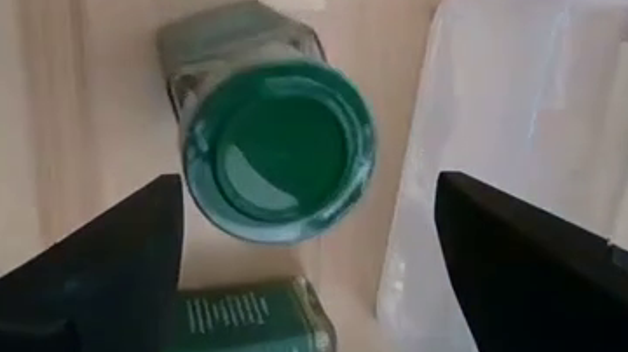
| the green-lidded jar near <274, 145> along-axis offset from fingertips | 15 mm |
